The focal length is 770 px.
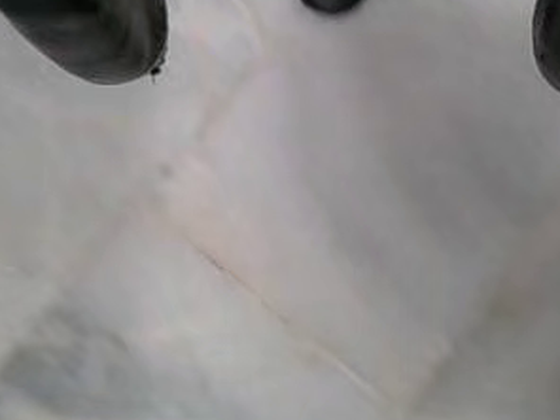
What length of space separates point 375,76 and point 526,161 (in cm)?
13.6

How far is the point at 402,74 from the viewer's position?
0.586 m

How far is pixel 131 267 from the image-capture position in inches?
24.39

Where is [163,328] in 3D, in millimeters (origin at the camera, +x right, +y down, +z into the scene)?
(-90, 92, 631)

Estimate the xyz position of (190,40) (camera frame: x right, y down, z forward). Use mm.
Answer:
(-70, -134, 600)

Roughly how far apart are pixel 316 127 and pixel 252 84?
61 millimetres

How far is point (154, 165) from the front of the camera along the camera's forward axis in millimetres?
606

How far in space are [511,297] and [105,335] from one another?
0.323 metres

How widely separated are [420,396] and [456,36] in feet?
0.951

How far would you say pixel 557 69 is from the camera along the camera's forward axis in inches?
3.85

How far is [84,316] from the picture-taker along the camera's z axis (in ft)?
2.050

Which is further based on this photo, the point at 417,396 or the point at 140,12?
the point at 417,396

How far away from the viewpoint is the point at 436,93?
0.585m

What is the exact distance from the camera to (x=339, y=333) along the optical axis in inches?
24.62

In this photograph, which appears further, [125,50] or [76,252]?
[76,252]

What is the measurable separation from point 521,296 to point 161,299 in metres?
0.285

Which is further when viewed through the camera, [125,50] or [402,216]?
[402,216]

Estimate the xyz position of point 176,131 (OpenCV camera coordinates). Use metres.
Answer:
(-0.079, -0.062, 0.602)

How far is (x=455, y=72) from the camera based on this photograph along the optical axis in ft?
1.902

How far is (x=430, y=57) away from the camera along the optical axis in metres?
0.580

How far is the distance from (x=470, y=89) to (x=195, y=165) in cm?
22.2
